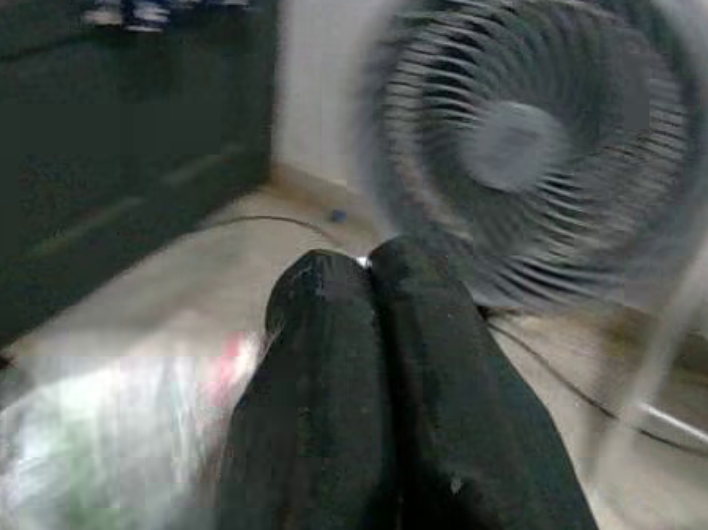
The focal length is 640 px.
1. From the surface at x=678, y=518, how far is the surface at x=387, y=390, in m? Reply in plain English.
The estimated distance from the surface at x=387, y=390 to the surface at x=678, y=518 is 1.085 meters.
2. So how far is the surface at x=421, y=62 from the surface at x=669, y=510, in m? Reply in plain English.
Straight-line distance, the surface at x=421, y=62 to the surface at x=669, y=510: 0.846 meters.
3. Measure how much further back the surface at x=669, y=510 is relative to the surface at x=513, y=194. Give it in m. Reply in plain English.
The additional distance from the camera to the surface at x=669, y=510, beyond the surface at x=513, y=194, is 0.538 meters.
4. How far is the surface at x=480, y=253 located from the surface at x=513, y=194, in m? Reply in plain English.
The Euclidean distance from the surface at x=480, y=253 to the surface at x=513, y=194 measures 0.052 meters.
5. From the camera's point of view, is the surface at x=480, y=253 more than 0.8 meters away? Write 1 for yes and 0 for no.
0
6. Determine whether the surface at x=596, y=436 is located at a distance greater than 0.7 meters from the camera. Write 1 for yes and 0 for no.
1
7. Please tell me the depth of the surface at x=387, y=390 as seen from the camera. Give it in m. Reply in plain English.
The camera's distance to the surface at x=387, y=390 comes out to 0.067 meters.
